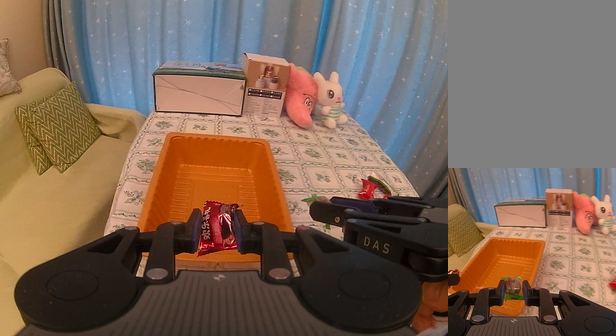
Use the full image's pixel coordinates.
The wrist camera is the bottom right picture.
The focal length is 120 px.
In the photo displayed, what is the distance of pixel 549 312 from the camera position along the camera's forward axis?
0.06 meters

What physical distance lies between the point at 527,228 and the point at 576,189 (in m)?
0.45

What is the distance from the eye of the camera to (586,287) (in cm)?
32.7

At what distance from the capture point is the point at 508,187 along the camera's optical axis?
945 millimetres

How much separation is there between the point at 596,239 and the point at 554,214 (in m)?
0.24

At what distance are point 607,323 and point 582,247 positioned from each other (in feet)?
1.50

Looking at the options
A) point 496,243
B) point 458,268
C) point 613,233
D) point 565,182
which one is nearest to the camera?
point 496,243

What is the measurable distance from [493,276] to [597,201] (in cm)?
57.3

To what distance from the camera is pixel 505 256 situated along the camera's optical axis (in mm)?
465

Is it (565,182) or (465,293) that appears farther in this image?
(565,182)

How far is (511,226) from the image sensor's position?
664 mm

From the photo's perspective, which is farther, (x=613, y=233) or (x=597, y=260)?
(x=613, y=233)

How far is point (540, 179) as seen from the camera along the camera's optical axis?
2.716 ft

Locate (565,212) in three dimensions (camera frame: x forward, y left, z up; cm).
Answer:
(57.0, -17.3, 19.7)

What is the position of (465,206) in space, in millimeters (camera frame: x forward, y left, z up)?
(1285, 819, 582)

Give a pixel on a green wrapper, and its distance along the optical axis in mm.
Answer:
(512,285), 133 mm

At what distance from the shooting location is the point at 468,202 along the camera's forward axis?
1.23 m

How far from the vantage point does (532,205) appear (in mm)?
569
